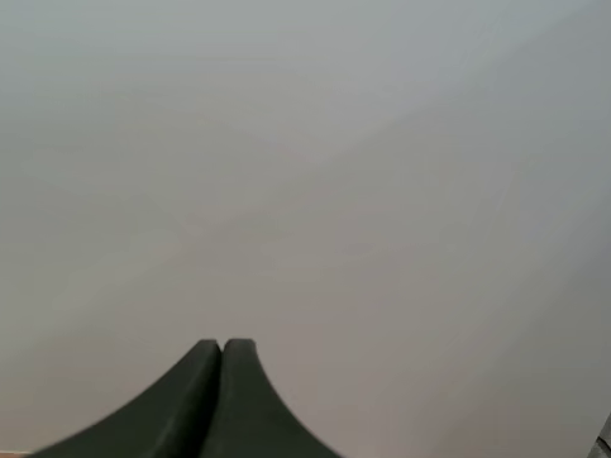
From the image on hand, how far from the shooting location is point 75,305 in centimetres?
45.3

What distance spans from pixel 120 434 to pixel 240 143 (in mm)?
342

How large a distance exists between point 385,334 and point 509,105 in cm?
23.9

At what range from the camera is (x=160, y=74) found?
1.193 ft

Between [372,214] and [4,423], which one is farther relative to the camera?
[4,423]

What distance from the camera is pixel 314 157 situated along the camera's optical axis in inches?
15.86

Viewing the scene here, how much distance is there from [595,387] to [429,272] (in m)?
0.254

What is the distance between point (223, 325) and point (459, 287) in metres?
0.229

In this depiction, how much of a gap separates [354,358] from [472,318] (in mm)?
123

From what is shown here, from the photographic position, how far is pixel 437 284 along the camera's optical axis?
46.8 centimetres

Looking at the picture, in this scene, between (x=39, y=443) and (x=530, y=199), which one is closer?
(x=530, y=199)

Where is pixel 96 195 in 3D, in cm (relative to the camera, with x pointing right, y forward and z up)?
(-17.6, 40.3, 2.8)

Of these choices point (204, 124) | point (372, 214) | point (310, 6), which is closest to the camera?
point (310, 6)

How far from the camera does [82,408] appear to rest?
20.16 inches

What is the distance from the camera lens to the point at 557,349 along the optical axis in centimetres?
51.6

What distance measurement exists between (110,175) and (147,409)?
1.167 ft

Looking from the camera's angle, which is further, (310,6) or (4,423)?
(4,423)

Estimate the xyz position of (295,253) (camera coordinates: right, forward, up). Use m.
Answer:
(-0.009, 0.442, -0.022)

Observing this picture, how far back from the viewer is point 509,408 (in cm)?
54.9

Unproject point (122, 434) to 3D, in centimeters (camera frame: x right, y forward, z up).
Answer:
(-2.5, 6.6, -2.8)

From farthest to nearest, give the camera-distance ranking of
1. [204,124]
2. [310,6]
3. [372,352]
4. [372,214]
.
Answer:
[372,352], [372,214], [204,124], [310,6]

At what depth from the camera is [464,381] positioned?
527 millimetres

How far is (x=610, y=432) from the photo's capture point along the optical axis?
57.9 centimetres
